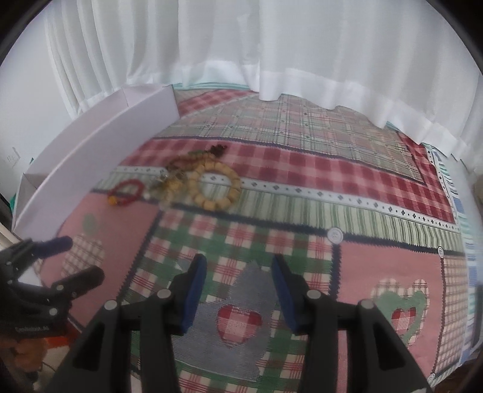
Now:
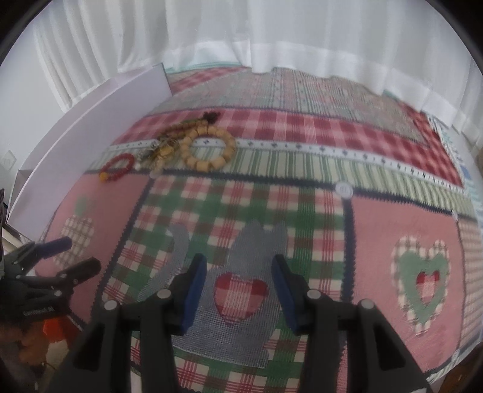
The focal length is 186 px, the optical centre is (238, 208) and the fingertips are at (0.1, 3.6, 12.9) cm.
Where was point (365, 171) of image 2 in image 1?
[357, 216]
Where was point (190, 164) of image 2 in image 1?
[198, 202]
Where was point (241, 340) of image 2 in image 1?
[238, 359]
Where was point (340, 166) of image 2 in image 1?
[335, 212]
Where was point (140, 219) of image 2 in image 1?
[150, 250]
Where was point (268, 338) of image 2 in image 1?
[260, 358]
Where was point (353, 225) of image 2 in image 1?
[339, 268]
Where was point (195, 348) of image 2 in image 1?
[200, 364]
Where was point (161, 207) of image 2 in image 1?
[170, 241]
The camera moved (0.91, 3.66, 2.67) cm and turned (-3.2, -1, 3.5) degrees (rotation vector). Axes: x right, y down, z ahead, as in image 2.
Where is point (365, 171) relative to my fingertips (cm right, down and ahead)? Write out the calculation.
In image 1: (357, 216)
Lens distortion: too large to triangulate
Estimated depth ≈ 19.8 cm
Right of the camera ≈ 16.7 cm
Down from the camera ≈ -4.9 cm
From the fingertips = (right, down, depth) − fingertips = (16.7, -4.9, 19.8) − (0.1, 3.6, 12.9) = (16.6, -8.5, 6.9) cm
Between the fingers? no
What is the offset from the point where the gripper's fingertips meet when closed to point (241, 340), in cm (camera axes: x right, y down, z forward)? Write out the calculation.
In image 1: (238, 359)
Lens distortion: too large to triangulate
Estimated depth ≈ 12.7 cm
Right of the camera ≈ 0.3 cm
Down from the camera ≈ 11.0 cm
From the fingertips = (right, down, depth) − fingertips = (0.3, 11.0, 12.7) − (0.1, 3.6, 12.9) = (0.2, 7.4, -0.2) cm
Between the fingers? no
